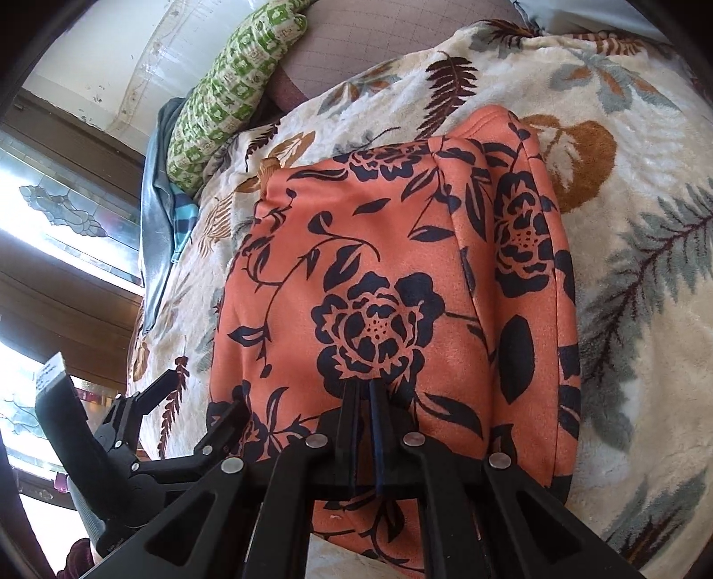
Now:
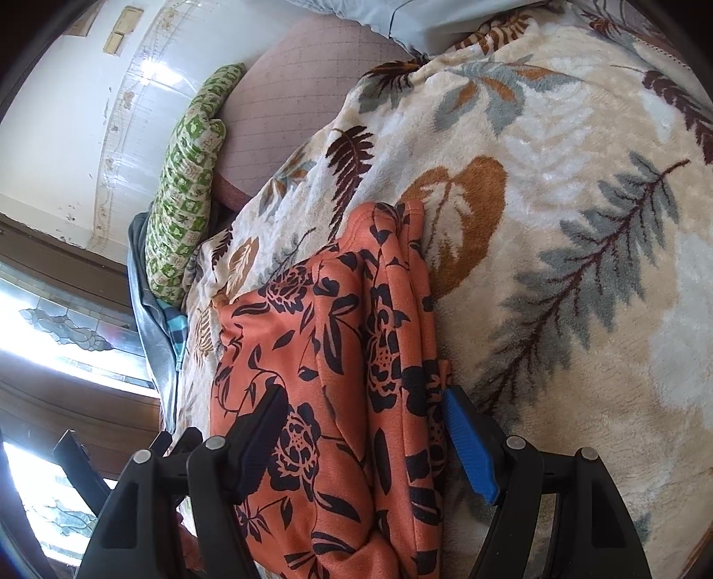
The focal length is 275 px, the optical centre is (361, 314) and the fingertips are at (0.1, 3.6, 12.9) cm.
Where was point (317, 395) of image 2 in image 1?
[449, 259]
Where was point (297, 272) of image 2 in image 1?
[395, 147]
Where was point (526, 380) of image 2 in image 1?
[642, 304]
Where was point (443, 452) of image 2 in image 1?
[581, 357]
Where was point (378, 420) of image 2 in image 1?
[513, 306]
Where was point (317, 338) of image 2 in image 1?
[454, 195]
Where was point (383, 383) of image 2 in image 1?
[525, 264]
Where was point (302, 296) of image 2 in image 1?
[414, 161]
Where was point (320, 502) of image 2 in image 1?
[427, 407]
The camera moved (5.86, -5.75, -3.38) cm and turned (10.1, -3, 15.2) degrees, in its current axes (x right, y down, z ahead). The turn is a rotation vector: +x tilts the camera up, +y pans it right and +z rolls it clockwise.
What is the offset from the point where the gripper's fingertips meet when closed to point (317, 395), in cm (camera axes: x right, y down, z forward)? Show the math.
Match in image 1: (449, 259)
Lens distortion: small
Corrected for the turn = (449, 259) rotated by (-10.1, 3, -15.2) degrees = (451, 284)
Parallax in x = 451 - 317 = 134 px
Pixels from centre = 451 - 361 = 90 px
Depth = (focal length * move right - pixels from centre * move ahead) / parallax = (275 * 5.86 - 90 * (-3.38)) / 134 = (1611.5 - (-304.2)) / 134 = 1915.7 / 134 = 14.3 cm
Right of the camera ~ -2.4 cm
Down from the camera ~ 4.4 cm
Offset = (right, down, depth) - fingertips = (-2.4, 4.4, 14.3) - (0.1, 3.6, 12.9) = (-2.5, 0.8, 1.4) cm
Between the fingers? maybe
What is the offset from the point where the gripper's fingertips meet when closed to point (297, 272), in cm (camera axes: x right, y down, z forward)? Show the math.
Match in image 1: (395, 147)
Lens distortion: large, but it mostly cancels out here
Corrected for the turn = (395, 147) rotated by (-10.1, 3, -15.2) degrees = (371, 202)
Parallax in x = 371 - 297 = 74 px
Pixels from centre = 371 - 361 = 10 px
Depth = (focal length * move right - pixels from centre * move ahead) / parallax = (275 * 5.86 - 10 * (-3.38)) / 74 = (1611.5 - (-33.8)) / 74 = 1645.3 / 74 = 22.2 cm
Right of the camera ~ -5.3 cm
Down from the camera ~ -3.5 cm
Offset = (right, down, depth) - fingertips = (-5.3, -3.5, 22.2) - (0.1, 3.6, 12.9) = (-5.4, -7.1, 9.3) cm
Between the fingers? no
